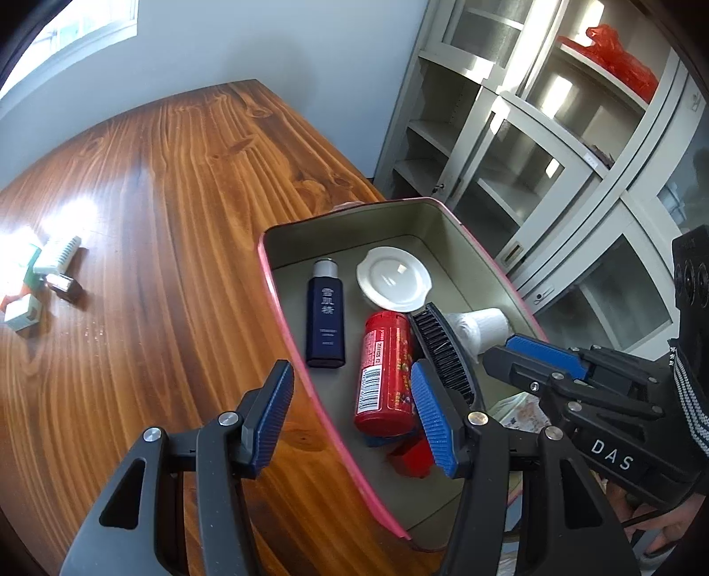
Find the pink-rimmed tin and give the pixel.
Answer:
[284, 310]

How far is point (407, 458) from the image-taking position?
153 millimetres

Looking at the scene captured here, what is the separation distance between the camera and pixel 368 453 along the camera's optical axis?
0.559 ft

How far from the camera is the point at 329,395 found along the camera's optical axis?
0.19 m

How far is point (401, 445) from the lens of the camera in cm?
17.2

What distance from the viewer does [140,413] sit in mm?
144

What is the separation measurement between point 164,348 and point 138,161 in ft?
1.06

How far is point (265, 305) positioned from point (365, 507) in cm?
17.3

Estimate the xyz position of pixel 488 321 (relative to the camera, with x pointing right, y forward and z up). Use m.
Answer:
(0.112, 0.200, -0.019)

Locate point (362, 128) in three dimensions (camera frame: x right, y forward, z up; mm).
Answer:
(48, 979, 702)

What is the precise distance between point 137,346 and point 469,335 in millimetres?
264

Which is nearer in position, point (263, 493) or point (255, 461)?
point (255, 461)

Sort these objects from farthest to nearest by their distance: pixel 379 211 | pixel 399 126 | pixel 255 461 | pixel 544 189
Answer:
pixel 399 126 > pixel 544 189 > pixel 379 211 > pixel 255 461

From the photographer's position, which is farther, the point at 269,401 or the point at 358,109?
the point at 358,109

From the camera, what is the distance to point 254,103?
1.408 feet

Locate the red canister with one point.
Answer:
(387, 370)

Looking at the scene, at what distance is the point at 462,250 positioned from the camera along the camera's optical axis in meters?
0.24

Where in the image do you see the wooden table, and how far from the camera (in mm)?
(177, 200), 255 mm

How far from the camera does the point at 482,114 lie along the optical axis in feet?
2.13

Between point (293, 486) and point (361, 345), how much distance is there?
119 millimetres
